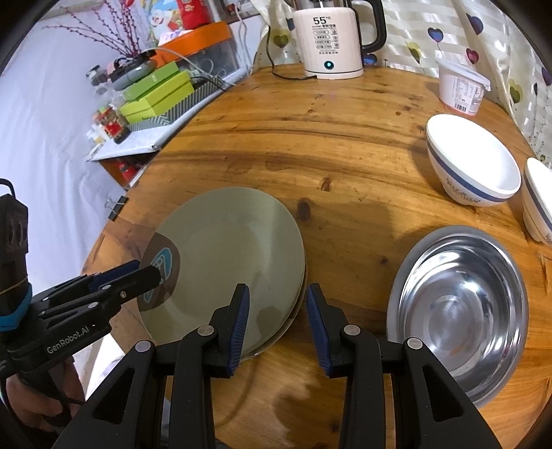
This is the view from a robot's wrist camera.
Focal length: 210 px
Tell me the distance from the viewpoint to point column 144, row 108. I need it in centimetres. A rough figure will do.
42 cm
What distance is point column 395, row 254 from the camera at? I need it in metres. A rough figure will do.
0.15 m
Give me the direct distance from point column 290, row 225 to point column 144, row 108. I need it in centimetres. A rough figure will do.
56 cm
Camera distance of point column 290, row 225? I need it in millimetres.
152 mm
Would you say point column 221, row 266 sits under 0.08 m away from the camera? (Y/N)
N
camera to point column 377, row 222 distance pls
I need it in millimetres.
171 mm
